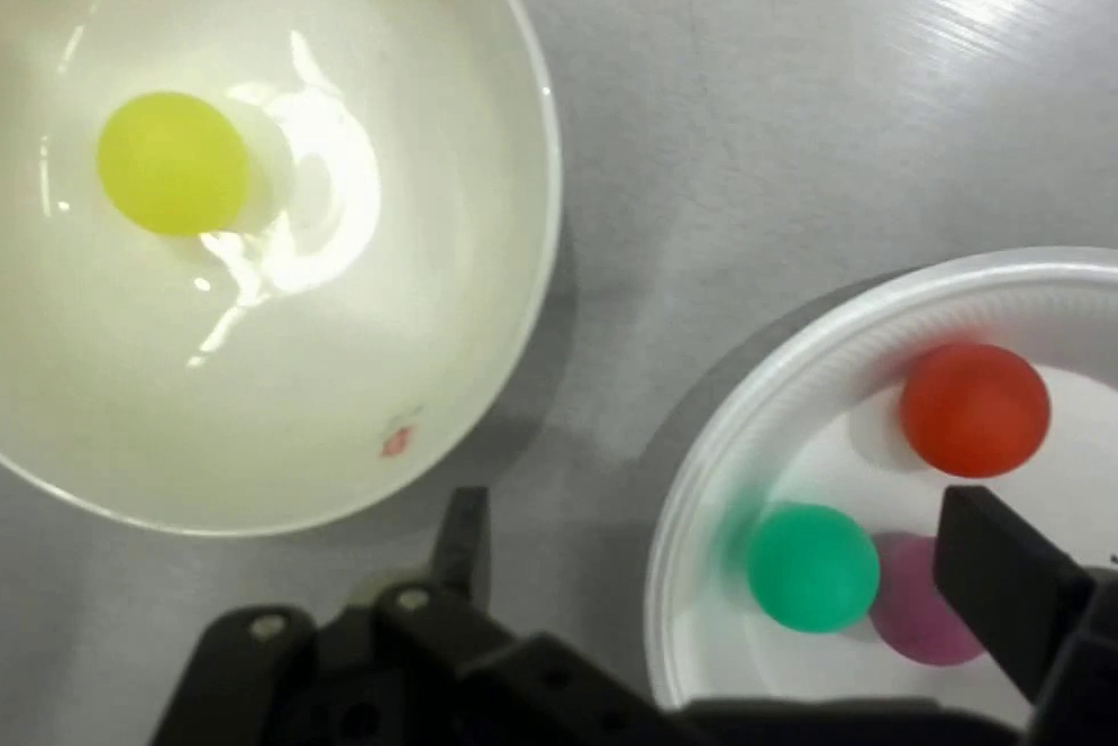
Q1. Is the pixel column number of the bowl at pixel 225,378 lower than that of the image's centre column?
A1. yes

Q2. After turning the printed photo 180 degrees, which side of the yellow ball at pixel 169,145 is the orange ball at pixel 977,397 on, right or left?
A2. left

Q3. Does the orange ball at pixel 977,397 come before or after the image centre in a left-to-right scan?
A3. after

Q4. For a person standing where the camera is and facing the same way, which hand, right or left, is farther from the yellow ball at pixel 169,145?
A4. right

